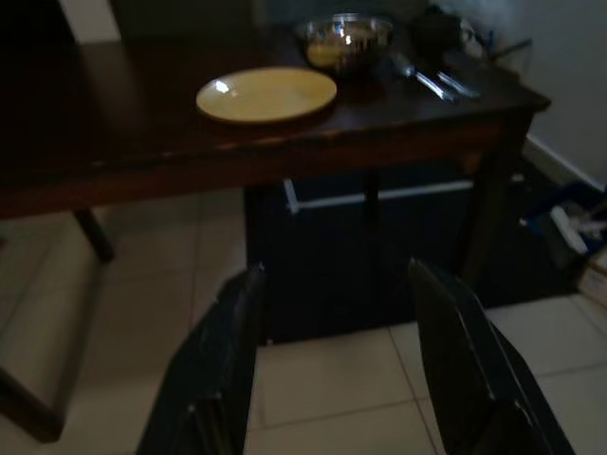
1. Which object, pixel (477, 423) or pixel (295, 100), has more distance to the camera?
It would be pixel (295, 100).
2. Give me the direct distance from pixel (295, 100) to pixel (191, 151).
Looks like 7.4 inches.
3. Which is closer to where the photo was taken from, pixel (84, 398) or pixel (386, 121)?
Pixel (386, 121), it seems.
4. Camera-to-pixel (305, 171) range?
I'd estimate 21.3 inches.
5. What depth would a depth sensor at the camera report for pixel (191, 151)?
Close to 19.7 inches.
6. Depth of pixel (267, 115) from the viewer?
Roughly 22.3 inches from the viewpoint.
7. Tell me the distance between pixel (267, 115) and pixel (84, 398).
Roughly 32.3 inches in a straight line.
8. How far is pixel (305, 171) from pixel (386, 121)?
Straight line: 5.0 inches.
